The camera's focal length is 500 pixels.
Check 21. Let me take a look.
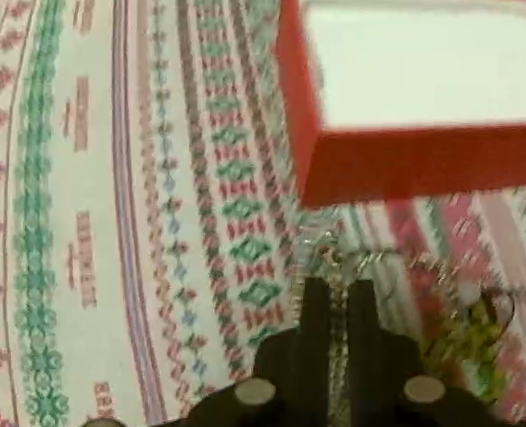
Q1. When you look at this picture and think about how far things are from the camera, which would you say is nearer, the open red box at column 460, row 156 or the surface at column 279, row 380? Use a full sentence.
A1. Depth-wise, of the open red box at column 460, row 156 and the surface at column 279, row 380, the nearer is the surface at column 279, row 380.

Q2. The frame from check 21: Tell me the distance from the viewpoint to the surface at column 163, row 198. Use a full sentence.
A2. The range from the camera to the surface at column 163, row 198 is 20.4 centimeters.

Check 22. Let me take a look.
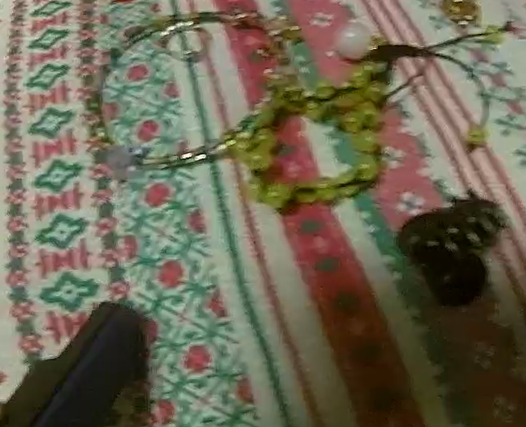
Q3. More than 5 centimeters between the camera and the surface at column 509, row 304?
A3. Yes.

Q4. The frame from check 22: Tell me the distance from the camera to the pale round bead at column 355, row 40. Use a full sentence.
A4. The pale round bead at column 355, row 40 has a depth from the camera of 14.5 centimeters.

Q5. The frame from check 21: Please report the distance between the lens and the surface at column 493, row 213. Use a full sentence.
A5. Relative to the camera, the surface at column 493, row 213 sits at a depth of 21.1 centimeters.

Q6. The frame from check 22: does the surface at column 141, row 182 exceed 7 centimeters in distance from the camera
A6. Yes.

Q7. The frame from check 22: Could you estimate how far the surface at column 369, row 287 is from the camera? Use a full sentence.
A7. The distance from the camera to the surface at column 369, row 287 is 11.3 centimeters.

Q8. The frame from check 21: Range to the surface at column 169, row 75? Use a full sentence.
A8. From the look of it, the surface at column 169, row 75 is 23.0 centimeters from the camera.

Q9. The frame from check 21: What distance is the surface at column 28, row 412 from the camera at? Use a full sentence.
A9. The distance from the camera to the surface at column 28, row 412 comes out to 16.8 centimeters.

